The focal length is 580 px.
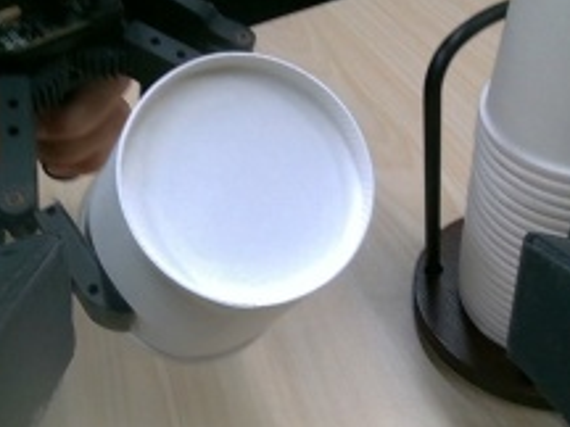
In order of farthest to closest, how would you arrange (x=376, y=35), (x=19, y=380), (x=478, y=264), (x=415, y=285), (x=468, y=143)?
(x=376, y=35)
(x=468, y=143)
(x=415, y=285)
(x=478, y=264)
(x=19, y=380)

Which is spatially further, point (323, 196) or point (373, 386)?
point (373, 386)

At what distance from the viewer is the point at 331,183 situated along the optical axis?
0.122 m

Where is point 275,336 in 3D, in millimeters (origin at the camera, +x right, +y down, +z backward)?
(-5, 60, -278)

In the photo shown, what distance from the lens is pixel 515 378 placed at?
23.5 centimetres

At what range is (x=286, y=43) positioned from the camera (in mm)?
480

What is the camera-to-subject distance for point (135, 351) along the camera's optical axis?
0.282 meters

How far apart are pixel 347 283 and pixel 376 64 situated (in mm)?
207

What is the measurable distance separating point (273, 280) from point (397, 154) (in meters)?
0.262

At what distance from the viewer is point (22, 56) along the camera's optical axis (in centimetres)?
17.7

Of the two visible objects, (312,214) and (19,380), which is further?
(312,214)

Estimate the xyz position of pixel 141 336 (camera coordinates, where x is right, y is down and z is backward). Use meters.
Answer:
(-0.041, 0.035, -0.160)

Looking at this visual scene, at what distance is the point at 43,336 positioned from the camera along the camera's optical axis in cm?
8.0

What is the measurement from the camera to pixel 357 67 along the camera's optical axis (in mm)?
438

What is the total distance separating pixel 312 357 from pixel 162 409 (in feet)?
0.241

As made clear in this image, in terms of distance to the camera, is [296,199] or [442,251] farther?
[442,251]

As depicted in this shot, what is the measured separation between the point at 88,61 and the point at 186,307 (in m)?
0.108

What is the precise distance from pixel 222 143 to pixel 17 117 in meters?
0.087

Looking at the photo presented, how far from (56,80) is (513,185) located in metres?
0.155

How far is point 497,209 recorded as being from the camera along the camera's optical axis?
20.3 cm

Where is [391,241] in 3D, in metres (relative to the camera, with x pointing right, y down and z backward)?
(0.056, 0.015, -0.311)

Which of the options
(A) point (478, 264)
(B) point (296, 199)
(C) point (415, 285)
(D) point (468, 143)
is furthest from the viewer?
(D) point (468, 143)

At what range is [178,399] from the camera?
0.260 m
